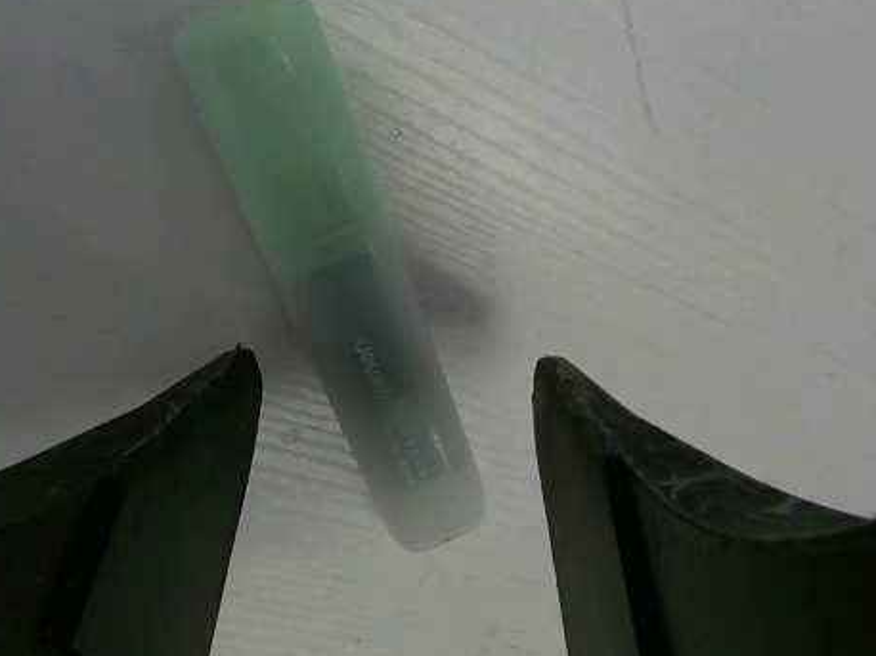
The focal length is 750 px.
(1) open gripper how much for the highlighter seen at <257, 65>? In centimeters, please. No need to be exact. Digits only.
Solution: 2
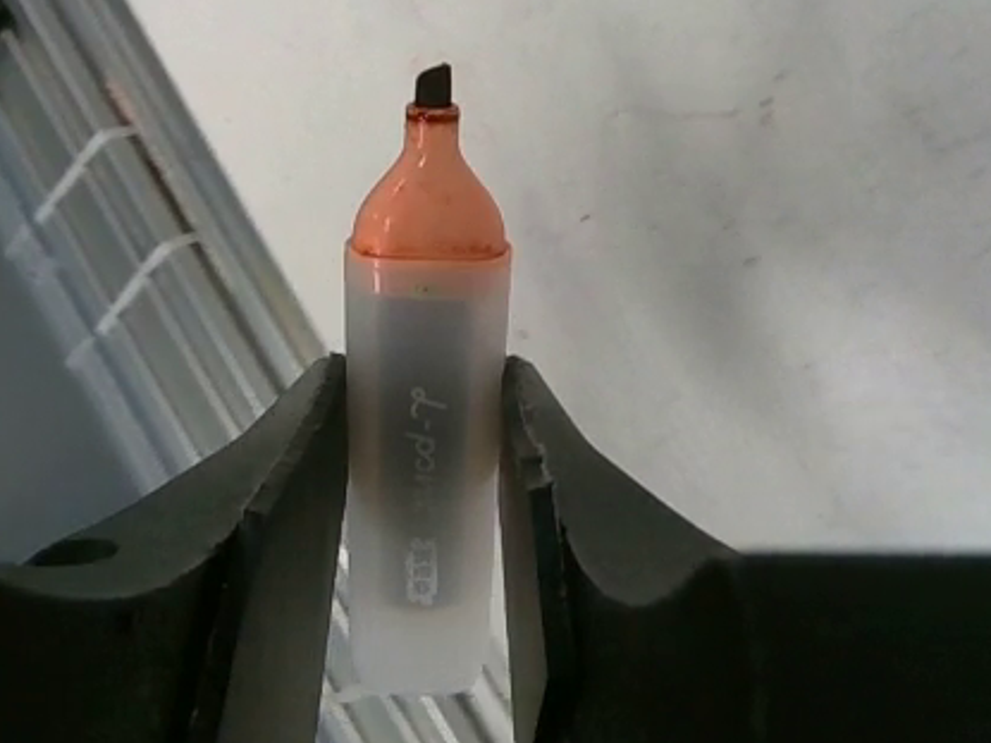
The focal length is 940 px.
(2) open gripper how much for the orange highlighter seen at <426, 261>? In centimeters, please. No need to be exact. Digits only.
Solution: 2
